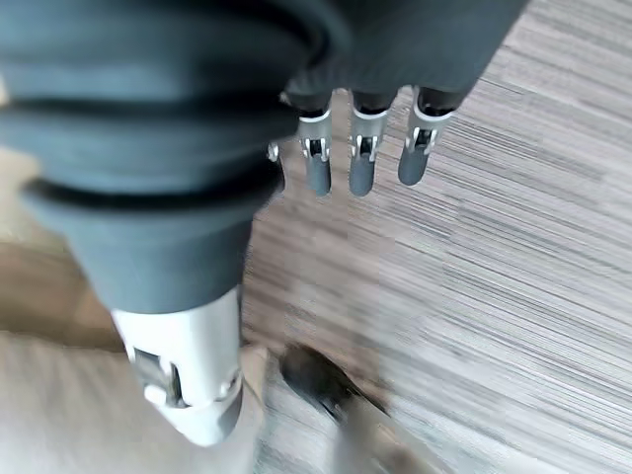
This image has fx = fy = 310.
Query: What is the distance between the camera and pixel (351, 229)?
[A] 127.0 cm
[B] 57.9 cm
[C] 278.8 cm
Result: [B]
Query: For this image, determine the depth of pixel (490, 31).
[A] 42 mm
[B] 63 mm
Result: [B]
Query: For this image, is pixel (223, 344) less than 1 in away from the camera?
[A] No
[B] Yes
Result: [A]
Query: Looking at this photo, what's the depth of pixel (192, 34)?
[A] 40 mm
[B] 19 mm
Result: [A]
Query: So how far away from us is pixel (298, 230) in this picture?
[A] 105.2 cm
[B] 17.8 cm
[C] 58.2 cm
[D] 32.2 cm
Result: [C]
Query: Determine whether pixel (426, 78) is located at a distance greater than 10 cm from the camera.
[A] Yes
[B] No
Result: [B]
